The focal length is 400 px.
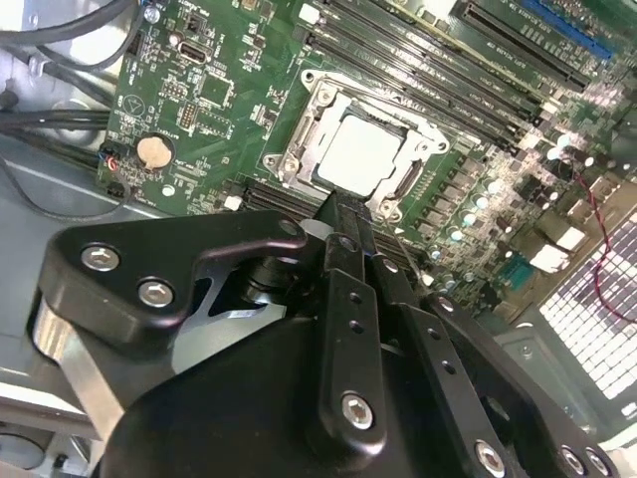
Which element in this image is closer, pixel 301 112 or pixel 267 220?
pixel 267 220

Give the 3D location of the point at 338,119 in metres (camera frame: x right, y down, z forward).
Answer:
(0.013, -0.069, 0.234)

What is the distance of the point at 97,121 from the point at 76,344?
218 mm

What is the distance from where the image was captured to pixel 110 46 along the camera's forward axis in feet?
0.74

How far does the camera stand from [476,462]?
0.06 meters

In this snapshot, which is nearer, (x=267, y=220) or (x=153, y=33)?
(x=267, y=220)

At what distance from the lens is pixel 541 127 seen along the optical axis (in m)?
0.23

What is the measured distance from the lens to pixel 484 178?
0.874 feet

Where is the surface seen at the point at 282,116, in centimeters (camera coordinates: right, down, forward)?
(-2.1, -7.3, 23.8)

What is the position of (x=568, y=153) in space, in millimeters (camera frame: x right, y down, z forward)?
(167, -55, 259)

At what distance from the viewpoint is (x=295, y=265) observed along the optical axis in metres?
0.11

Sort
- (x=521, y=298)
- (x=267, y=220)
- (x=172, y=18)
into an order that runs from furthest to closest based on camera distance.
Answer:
(x=521, y=298)
(x=172, y=18)
(x=267, y=220)

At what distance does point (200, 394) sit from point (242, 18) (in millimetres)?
206

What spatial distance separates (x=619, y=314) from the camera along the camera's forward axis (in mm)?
228

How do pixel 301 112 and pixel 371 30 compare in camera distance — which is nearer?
pixel 371 30

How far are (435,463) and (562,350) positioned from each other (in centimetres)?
23.2

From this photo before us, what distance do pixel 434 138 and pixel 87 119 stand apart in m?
0.22

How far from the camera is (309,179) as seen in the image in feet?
0.83

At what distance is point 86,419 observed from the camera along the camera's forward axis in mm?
142

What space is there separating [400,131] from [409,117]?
1.0 cm

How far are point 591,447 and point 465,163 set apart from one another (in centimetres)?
19.4

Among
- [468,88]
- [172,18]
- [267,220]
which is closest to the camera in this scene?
[267,220]

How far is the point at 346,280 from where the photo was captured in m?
0.10
